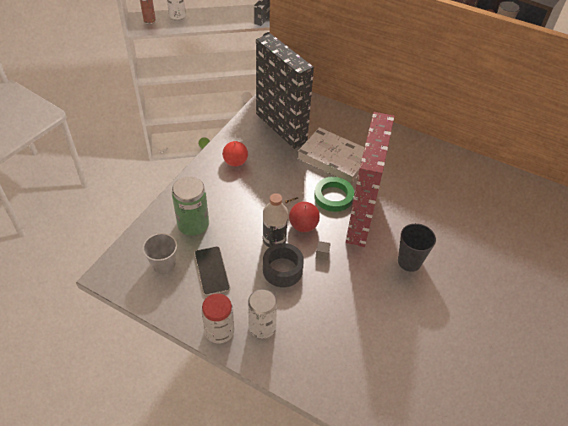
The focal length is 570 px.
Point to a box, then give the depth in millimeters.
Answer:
(369, 178), 1345 millimeters

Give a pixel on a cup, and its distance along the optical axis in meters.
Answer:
[161,250], 1.486 meters

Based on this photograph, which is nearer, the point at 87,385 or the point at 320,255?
the point at 320,255

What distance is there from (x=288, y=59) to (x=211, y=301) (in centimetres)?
72.3

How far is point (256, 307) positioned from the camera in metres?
1.274

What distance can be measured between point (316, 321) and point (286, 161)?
1.801 ft

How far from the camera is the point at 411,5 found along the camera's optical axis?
5.150 feet

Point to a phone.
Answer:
(211, 270)

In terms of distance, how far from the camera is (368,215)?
4.730 ft

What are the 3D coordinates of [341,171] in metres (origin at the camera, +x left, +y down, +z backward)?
(-0.169, -0.122, -1.676)

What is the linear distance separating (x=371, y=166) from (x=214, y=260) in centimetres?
47.5

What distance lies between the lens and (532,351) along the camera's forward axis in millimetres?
1364

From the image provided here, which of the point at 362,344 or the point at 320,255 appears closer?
the point at 362,344

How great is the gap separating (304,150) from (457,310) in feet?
2.097

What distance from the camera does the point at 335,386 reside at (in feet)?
4.231

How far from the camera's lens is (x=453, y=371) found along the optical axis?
1.324 m

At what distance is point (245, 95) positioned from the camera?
2.830 m

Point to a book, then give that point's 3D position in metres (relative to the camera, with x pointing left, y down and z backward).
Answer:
[332,155], at (-0.145, -0.173, -1.718)

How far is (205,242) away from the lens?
1.535m

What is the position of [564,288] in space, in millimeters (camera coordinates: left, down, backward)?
(-717, 194, -1480)

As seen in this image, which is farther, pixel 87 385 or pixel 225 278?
pixel 87 385
